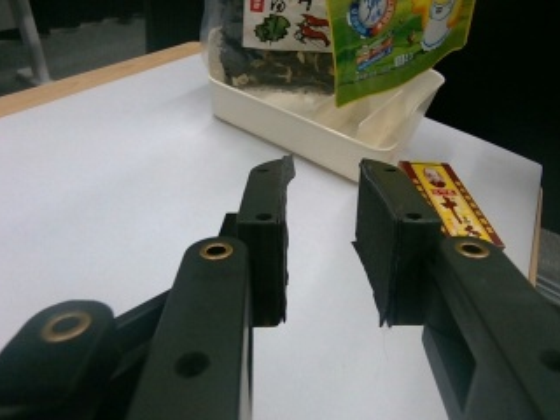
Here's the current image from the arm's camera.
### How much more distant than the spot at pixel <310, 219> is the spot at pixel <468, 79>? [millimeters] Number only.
255

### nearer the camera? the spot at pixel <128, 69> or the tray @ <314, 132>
tray @ <314, 132>

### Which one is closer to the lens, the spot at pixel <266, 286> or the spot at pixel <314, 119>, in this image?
spot at pixel <266, 286>

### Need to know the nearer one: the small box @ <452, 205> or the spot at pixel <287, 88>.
small box @ <452, 205>

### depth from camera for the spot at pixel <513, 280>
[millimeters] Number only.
65

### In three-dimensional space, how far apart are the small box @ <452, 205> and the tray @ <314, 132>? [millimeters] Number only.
149

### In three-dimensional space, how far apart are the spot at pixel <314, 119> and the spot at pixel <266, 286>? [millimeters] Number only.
317

